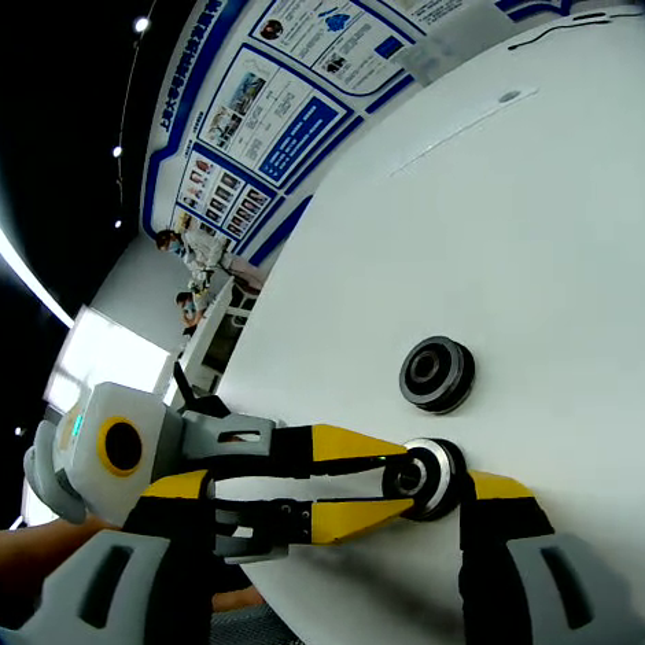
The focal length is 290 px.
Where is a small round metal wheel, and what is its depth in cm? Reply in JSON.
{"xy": [437, 376], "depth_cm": 14.4}
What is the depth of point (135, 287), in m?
3.424
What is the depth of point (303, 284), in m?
0.473
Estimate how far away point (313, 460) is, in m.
0.130
